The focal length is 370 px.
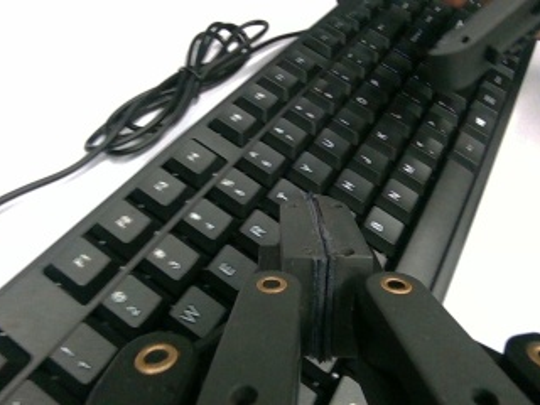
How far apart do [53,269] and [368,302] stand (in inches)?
4.05

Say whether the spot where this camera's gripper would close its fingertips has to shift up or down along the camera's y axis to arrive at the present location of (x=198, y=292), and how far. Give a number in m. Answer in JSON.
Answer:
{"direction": "down", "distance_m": 0.023}

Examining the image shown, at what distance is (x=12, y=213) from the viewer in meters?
0.15

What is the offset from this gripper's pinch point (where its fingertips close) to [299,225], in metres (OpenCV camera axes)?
(-0.005, -0.002, -0.023)

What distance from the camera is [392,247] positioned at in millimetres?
146

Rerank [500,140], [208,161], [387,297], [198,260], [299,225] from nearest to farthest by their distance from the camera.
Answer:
[387,297]
[299,225]
[198,260]
[208,161]
[500,140]

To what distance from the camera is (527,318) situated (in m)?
0.16

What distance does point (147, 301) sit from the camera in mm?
119

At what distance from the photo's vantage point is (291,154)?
164 mm

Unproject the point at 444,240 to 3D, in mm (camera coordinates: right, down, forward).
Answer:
(75, 16, 155)

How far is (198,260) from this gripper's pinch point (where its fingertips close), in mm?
43

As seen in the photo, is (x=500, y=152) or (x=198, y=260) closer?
(x=198, y=260)

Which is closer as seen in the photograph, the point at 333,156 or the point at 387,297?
the point at 387,297

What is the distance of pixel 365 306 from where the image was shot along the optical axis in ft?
0.23

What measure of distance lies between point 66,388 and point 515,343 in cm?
11.3

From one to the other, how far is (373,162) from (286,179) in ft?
0.15

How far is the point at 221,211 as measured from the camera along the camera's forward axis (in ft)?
0.46

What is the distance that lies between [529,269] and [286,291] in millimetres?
164

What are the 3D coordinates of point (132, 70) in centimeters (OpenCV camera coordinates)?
(-7.5, -7.3, 20.2)

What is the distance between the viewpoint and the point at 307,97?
0.18 meters

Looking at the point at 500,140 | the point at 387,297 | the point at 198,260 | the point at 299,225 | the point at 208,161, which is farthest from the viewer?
the point at 500,140

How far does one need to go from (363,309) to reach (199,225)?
80 mm

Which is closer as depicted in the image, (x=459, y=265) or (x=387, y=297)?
(x=387, y=297)

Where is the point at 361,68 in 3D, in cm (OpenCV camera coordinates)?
(5.1, -7.5, 20.3)

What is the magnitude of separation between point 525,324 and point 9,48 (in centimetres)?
28.8

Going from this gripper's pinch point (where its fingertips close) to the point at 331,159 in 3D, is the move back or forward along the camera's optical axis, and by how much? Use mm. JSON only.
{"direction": "forward", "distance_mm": 52}

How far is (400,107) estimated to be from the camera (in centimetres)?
19.2
